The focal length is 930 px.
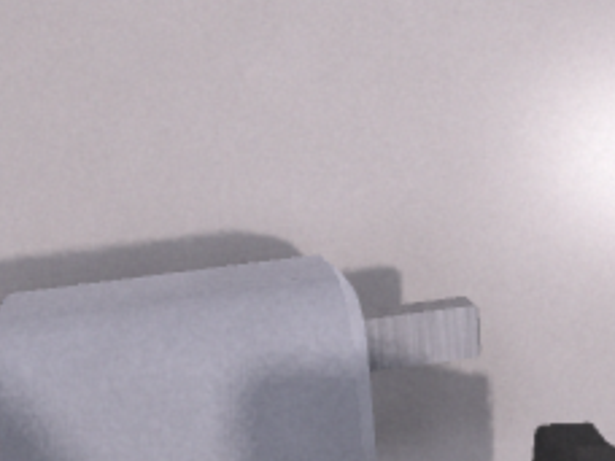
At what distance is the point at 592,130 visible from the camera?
0.121m

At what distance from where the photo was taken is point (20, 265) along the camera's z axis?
0.112 metres

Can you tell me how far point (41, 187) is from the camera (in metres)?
0.111

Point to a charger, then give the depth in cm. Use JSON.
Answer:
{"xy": [206, 454], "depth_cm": 9.6}

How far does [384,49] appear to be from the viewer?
11.5cm
